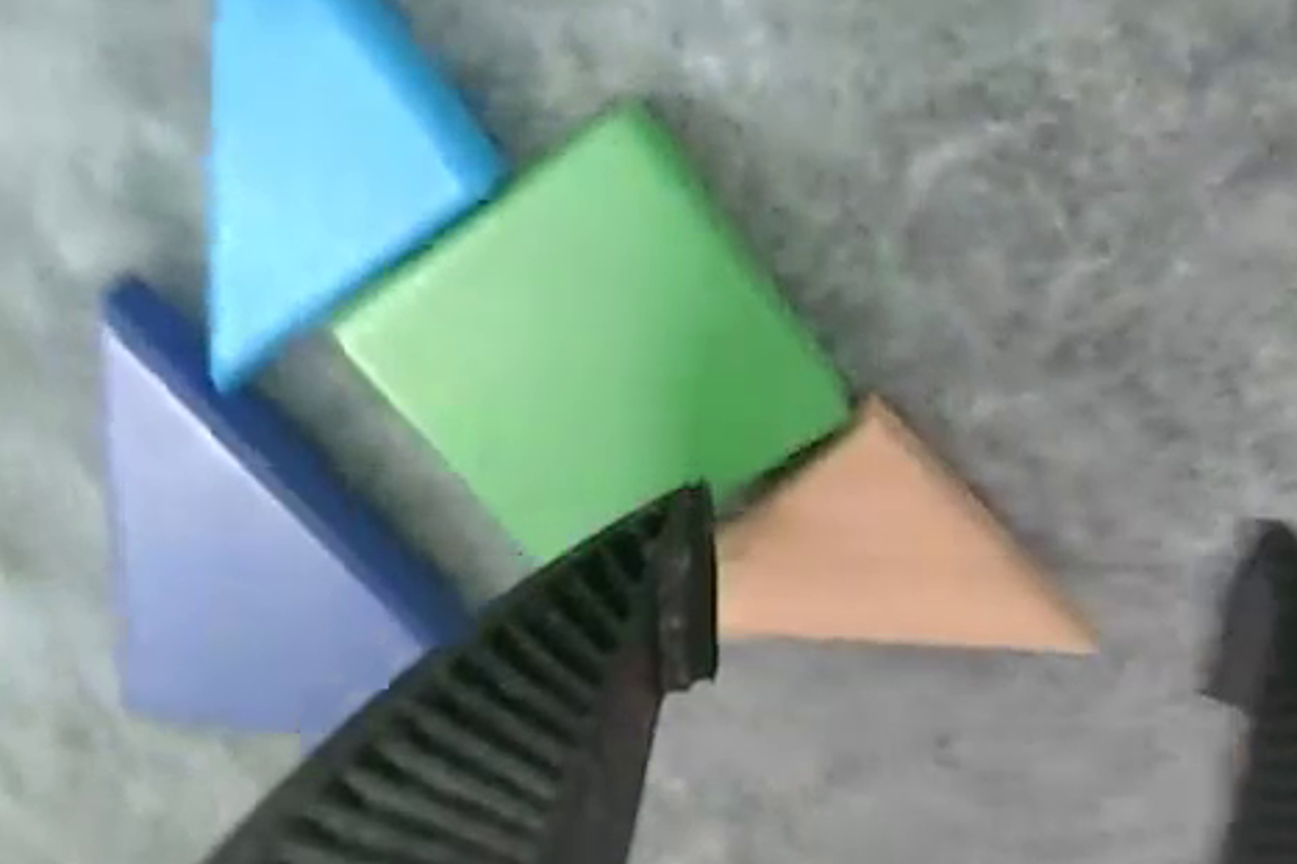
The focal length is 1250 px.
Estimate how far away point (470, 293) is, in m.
0.12
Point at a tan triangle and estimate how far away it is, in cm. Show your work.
Pixel: (873, 562)
Endpoints: (904, 641), (913, 428)
Size in the image = sqrt((913 - 904)**2 + (641 - 428)**2) = 213 px
True size ~ 2.3 cm
Depth = focal length * true size / size in the image = 1250 * 2.3 / 213 = 13.5 cm
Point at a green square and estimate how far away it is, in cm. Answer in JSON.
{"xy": [598, 334], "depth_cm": 11.8}
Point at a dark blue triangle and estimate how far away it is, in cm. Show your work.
Pixel: (223, 557)
Endpoints: (116, 624), (302, 440)
Size in the image = sqrt((302 - 116)**2 + (624 - 440)**2) = 262 px
True size ~ 2.8 cm
Depth = focal length * true size / size in the image = 1250 * 2.8 / 262 = 13.4 cm
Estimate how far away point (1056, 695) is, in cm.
14.3
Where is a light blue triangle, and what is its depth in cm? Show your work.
Pixel: (304, 109)
Endpoints: (212, 111), (470, 111)
Size in the image = 470 - 212 = 258 px
True size ~ 2.2 cm
Depth = focal length * true size / size in the image = 1250 * 2.2 / 258 = 10.7 cm
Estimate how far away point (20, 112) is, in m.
0.12
